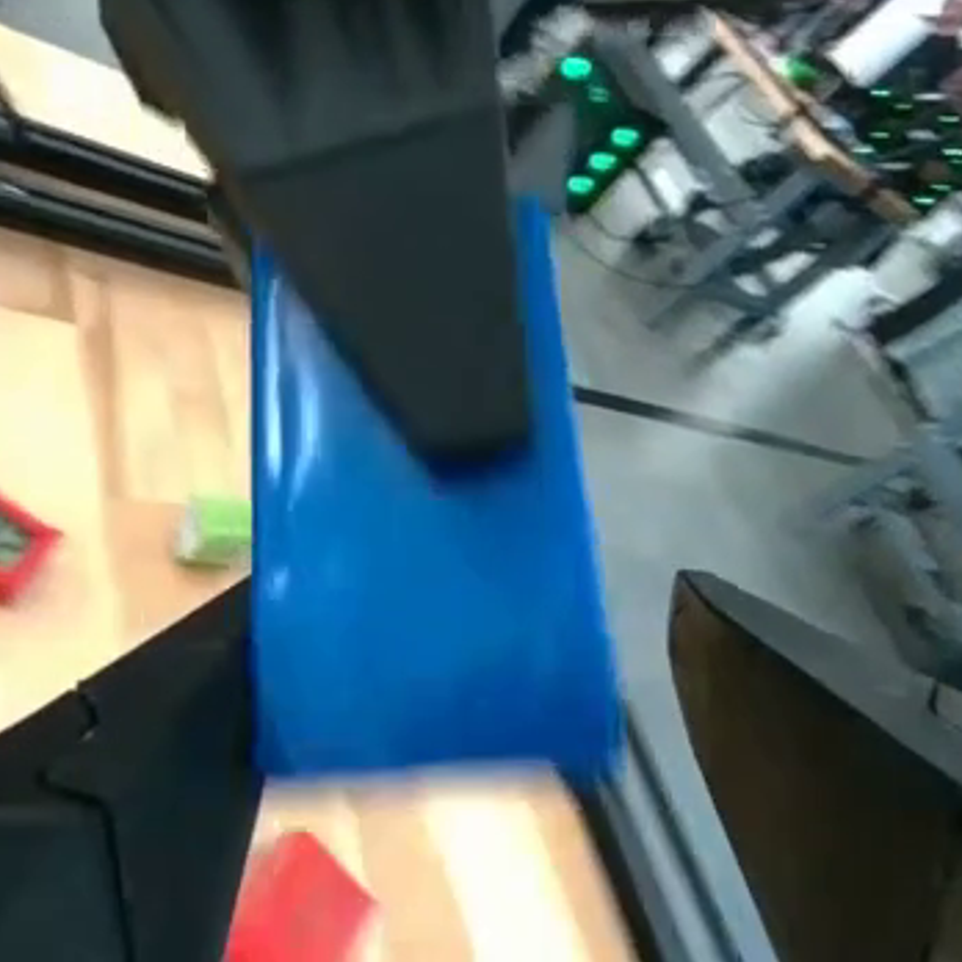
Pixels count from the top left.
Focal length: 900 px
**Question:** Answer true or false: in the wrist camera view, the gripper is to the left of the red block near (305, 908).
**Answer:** false

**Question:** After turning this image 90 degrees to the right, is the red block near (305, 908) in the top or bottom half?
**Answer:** top

